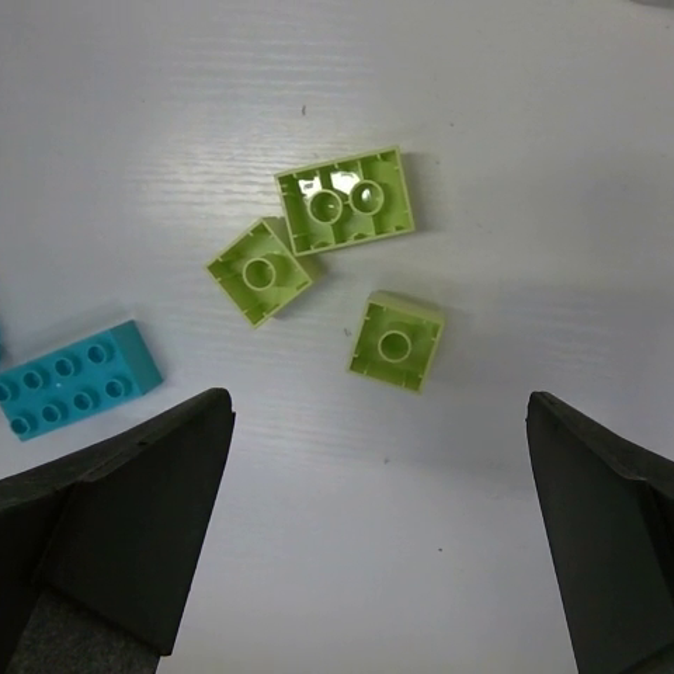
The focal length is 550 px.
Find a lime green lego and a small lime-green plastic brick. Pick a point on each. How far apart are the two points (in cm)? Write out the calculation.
Lime green lego: pixel (344, 202), depth ≈ 20.7 cm
Small lime-green plastic brick: pixel (260, 273), depth ≈ 21.9 cm
Gap in the image plane ≈ 4.3 cm
Depth gap = 21.9 - 20.7 = 1.2 cm
Distance = √(gap in the image plane² + depth gap²) = √(4.3² + 1.2²) = 4.5 cm
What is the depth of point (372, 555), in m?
0.264
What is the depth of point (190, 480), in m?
0.121
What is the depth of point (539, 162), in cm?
21.8
